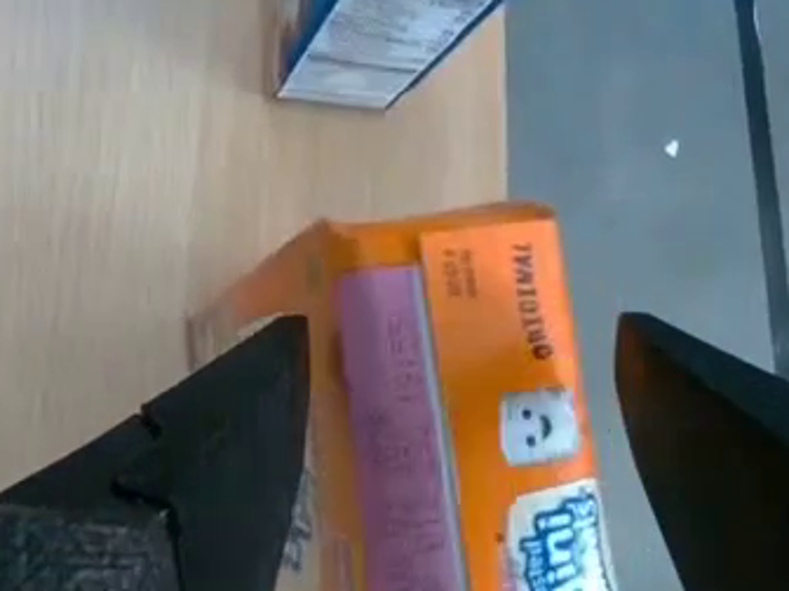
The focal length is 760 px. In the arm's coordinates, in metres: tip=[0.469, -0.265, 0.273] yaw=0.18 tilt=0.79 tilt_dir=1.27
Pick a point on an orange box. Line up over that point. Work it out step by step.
Orange box: at (433, 425)
Spot straight below the gripper: (473, 345)
Offset right in the image ~ -0.007 m
Offset up in the image ~ -0.011 m
Image right, in the arm's axes = (cos(yaw), sin(yaw)) = (cos(0.18), sin(0.18)) = (0.984, 0.179)
Image up, in the arm's axes = (-sin(yaw), cos(yaw)) = (-0.179, 0.984)
Move = offset right * image right + offset up * image up = -0.007 * (0.984, 0.179) + (-0.011) * (-0.179, 0.984) = (-0.005, -0.012) m
Target = tip + move = (0.469, -0.265) + (-0.005, -0.012) = (0.464, -0.277) m
Distance to move = sqrt((-0.005)**2 + (-0.012)**2) = 0.013 m
Already lined up (within 0.02 m)? 0.013 < 0.02, so yes
